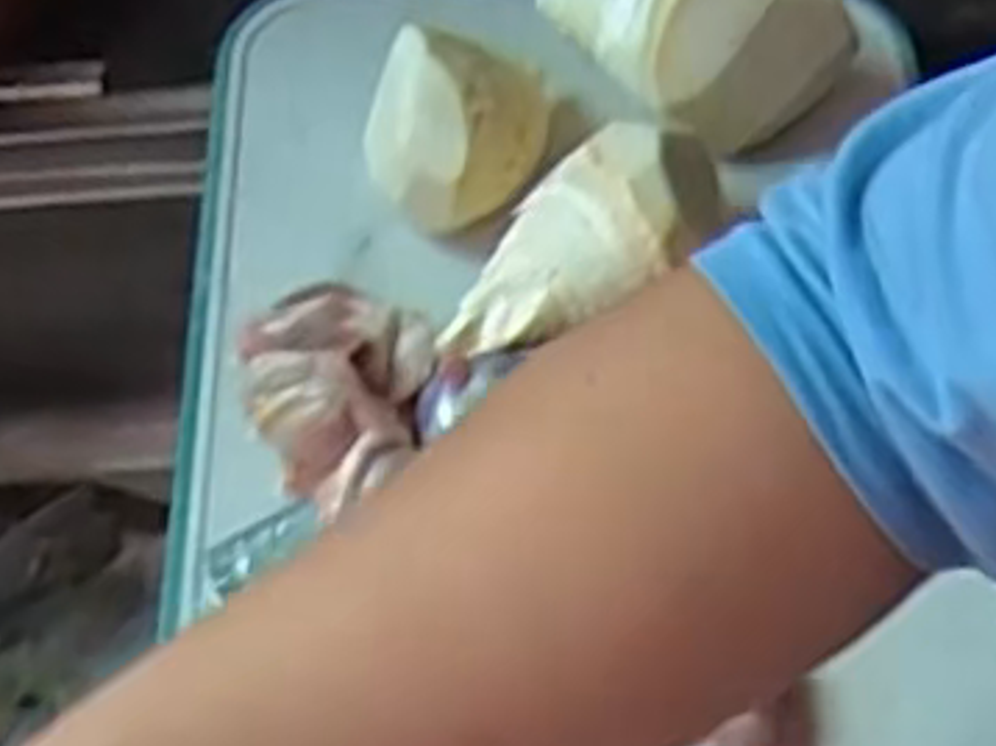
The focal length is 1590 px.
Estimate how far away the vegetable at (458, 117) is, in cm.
56.2
